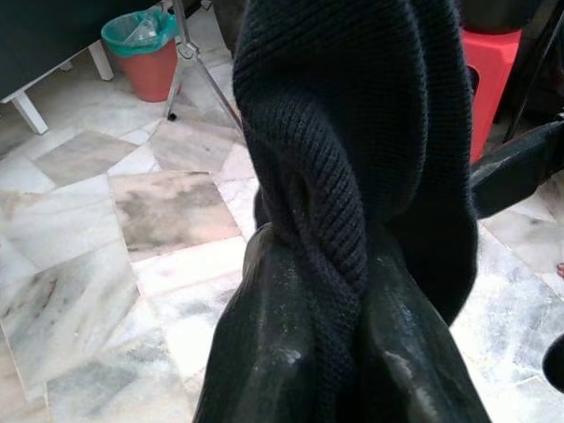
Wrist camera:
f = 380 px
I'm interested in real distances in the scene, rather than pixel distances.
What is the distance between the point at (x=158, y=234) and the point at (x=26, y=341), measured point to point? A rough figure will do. The direct distance between the point at (x=158, y=234) and the point at (x=26, y=341) works out to 40 centimetres.
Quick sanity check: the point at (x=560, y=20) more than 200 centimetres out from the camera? No
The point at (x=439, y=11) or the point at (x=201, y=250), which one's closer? From the camera's viewpoint, the closer of the point at (x=201, y=250) and the point at (x=439, y=11) is the point at (x=439, y=11).
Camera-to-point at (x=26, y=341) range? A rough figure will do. The point at (x=26, y=341) has a depth from the camera of 90 centimetres.
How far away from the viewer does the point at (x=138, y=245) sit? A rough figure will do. The point at (x=138, y=245) sits 107 centimetres from the camera.
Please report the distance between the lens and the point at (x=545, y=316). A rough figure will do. The image puts the point at (x=545, y=316) at a depth of 92 centimetres.
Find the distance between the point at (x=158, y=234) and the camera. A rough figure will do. From where the picture was taken, the point at (x=158, y=234) is about 109 centimetres away.
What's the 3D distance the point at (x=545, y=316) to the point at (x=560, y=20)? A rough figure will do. The direct distance between the point at (x=545, y=316) and the point at (x=560, y=20) works out to 77 centimetres.
